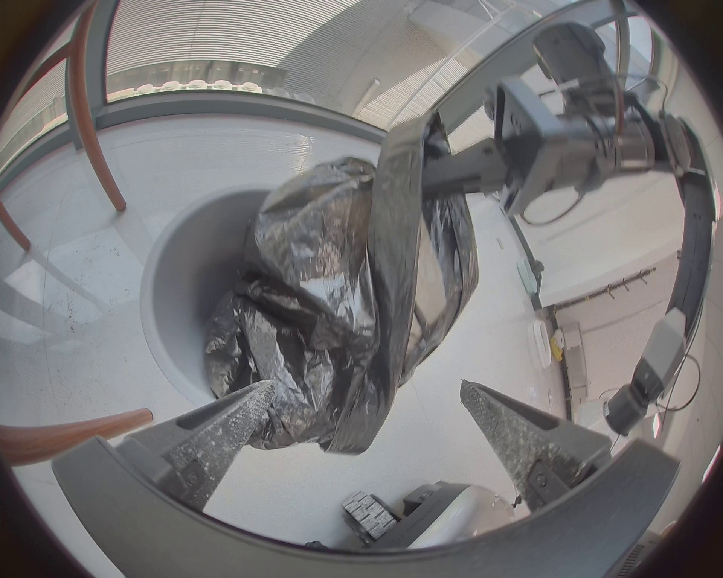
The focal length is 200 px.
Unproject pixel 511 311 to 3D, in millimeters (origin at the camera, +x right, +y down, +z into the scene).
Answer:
(1030, 157, 1134)

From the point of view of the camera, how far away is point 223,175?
15.49 inches

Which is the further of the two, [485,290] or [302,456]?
[485,290]

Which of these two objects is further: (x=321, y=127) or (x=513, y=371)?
(x=513, y=371)

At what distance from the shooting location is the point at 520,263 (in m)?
1.631

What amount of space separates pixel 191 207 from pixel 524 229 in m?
3.297

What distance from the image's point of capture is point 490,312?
90.3 centimetres

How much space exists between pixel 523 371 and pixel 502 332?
0.408m

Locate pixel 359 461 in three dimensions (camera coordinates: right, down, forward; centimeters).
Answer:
(-0.5, 37.7, 34.0)

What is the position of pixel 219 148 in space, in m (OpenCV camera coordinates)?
(-0.403, -0.398, 0.404)

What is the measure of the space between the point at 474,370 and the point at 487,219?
1430 mm

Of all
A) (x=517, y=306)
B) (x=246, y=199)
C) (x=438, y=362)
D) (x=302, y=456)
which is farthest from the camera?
(x=517, y=306)

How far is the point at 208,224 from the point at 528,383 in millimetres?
1700

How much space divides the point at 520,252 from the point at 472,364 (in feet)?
7.256

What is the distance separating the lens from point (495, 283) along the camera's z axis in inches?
42.66

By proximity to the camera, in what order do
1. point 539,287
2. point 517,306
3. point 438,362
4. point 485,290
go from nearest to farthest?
point 438,362
point 485,290
point 517,306
point 539,287

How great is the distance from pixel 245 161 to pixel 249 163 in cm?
1.0

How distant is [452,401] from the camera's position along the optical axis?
1.793 ft

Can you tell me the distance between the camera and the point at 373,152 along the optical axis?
32.46 inches

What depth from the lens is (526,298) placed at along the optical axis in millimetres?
1512

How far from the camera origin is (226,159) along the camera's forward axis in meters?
0.408

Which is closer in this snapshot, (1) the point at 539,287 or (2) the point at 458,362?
(2) the point at 458,362

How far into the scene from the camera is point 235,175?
41.2 centimetres
